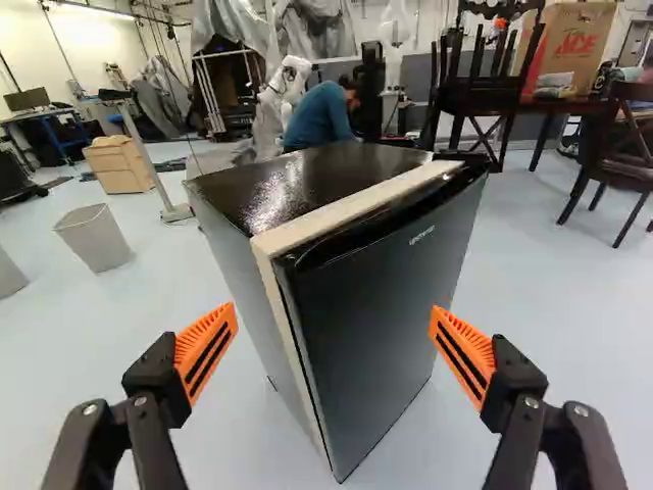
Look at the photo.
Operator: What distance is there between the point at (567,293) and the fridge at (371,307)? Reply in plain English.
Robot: The distance separating the point at (567,293) and the fridge at (371,307) is roughly 54.4 inches.
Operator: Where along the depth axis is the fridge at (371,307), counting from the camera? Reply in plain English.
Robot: Measured from the camera, the fridge at (371,307) is 14.6 inches away.
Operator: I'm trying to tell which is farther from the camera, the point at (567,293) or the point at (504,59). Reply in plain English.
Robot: In terms of distance to the camera, between the point at (567,293) and the point at (504,59) the larger belongs to the point at (504,59).
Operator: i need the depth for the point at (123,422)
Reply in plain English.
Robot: The point at (123,422) is at a depth of 3.9 inches.
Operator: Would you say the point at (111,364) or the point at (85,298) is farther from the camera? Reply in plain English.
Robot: In this photo, of the point at (111,364) and the point at (85,298), the more distant one is the point at (85,298).
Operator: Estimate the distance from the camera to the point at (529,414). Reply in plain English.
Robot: The z-distance from the camera to the point at (529,414) is 3.8 inches.
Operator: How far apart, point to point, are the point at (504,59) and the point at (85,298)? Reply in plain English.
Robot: The segment joining the point at (504,59) and the point at (85,298) has a length of 127.3 inches.
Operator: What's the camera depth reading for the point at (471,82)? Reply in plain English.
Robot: The distance from the camera to the point at (471,82) comes out to 64.4 inches.
